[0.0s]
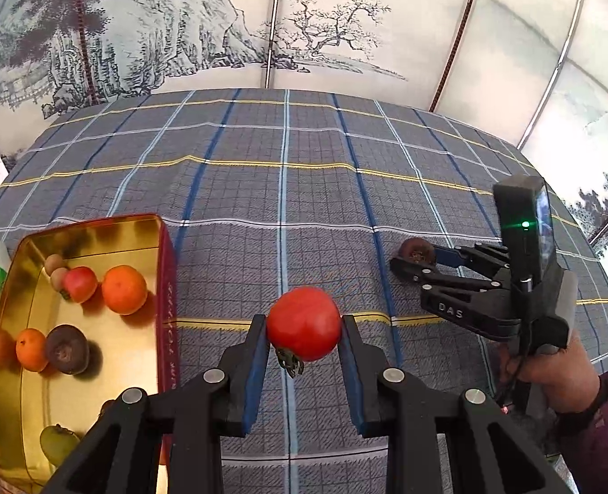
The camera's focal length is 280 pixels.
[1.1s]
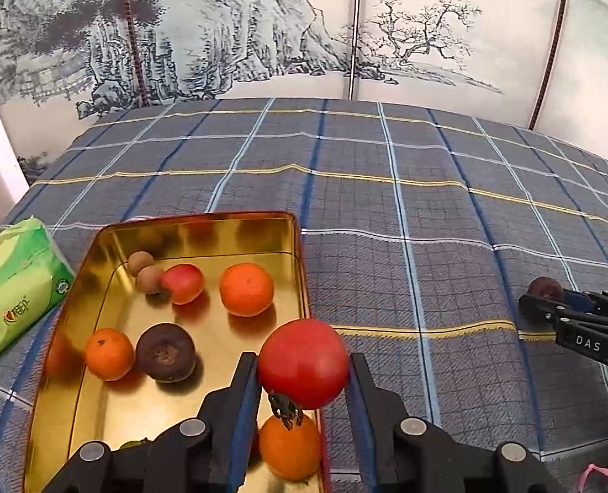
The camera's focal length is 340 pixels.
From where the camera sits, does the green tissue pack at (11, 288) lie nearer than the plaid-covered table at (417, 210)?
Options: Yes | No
Yes
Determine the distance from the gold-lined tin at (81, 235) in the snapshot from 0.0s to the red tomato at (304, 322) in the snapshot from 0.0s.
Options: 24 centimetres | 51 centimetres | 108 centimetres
24 centimetres
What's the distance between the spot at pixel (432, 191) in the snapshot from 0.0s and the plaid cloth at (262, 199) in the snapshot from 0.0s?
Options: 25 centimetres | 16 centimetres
25 centimetres
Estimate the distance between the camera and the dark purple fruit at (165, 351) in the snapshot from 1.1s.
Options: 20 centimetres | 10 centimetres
20 centimetres
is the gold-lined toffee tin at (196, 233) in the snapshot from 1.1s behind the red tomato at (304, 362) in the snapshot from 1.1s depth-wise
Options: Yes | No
Yes
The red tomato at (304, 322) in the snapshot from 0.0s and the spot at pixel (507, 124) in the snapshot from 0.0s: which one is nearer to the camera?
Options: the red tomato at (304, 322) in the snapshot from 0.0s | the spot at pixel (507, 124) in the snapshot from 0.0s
the red tomato at (304, 322) in the snapshot from 0.0s
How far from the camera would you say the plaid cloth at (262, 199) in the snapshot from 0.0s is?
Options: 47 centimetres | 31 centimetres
31 centimetres
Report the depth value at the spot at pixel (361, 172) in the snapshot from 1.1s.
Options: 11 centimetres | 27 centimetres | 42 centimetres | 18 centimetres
42 centimetres
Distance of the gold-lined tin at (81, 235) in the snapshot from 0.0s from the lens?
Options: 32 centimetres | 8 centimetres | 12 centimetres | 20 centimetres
20 centimetres
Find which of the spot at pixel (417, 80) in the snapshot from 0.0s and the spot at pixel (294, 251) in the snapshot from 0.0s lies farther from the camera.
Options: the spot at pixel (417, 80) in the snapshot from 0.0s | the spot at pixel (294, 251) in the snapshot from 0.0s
the spot at pixel (417, 80) in the snapshot from 0.0s
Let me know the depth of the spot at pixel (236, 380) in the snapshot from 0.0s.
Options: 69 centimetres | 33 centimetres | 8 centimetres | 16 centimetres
8 centimetres
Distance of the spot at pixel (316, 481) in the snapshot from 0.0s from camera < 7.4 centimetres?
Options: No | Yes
No
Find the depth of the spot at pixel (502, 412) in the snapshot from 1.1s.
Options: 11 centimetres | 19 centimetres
19 centimetres
